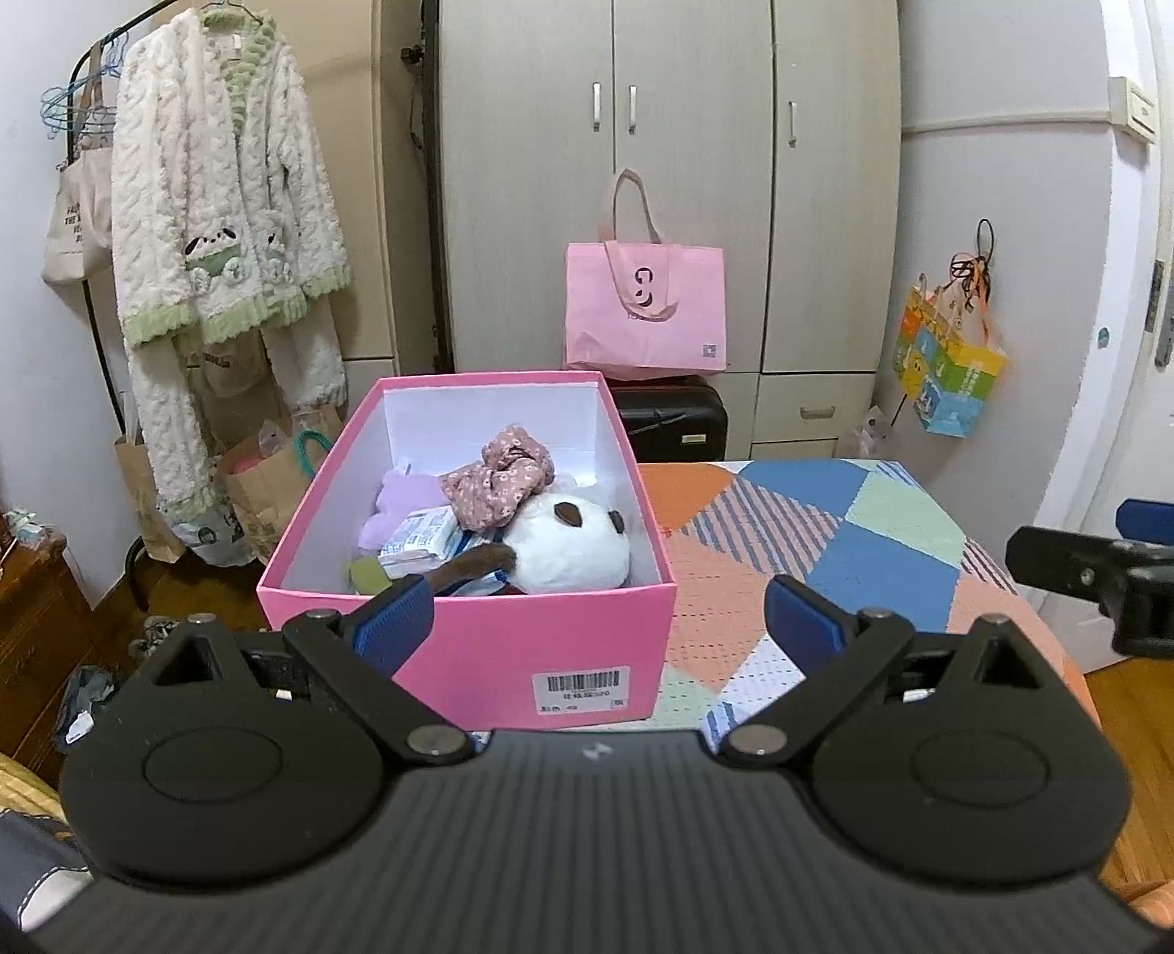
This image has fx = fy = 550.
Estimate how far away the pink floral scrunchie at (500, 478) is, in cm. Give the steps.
True size ≈ 7.7 cm
Edge pixels: (455, 514), (546, 447)
Size in pixels = sqrt((546 - 455)^2 + (514 - 447)^2) = 113 px
Depth = focal length * true size / size in pixels = 550 * 7.7 / 113 = 37.5 cm
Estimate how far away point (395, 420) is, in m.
0.48
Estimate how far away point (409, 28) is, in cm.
100.6
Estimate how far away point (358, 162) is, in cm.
101.7
